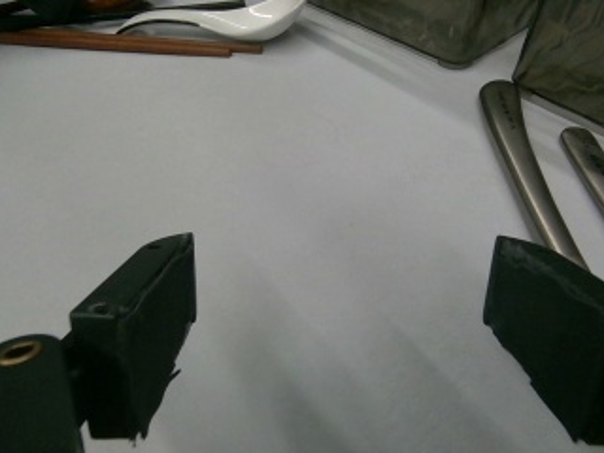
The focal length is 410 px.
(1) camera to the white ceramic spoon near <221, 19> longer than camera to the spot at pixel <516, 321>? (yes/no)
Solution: Yes
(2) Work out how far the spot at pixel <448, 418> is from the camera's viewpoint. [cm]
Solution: ~11.1 centimetres
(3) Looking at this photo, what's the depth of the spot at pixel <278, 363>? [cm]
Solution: ~12.5 centimetres
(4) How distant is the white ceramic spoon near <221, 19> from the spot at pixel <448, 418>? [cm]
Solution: ~23.6 centimetres
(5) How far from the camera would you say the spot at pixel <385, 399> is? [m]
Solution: ~0.115 metres
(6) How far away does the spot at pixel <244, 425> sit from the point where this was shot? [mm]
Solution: ~115 millimetres
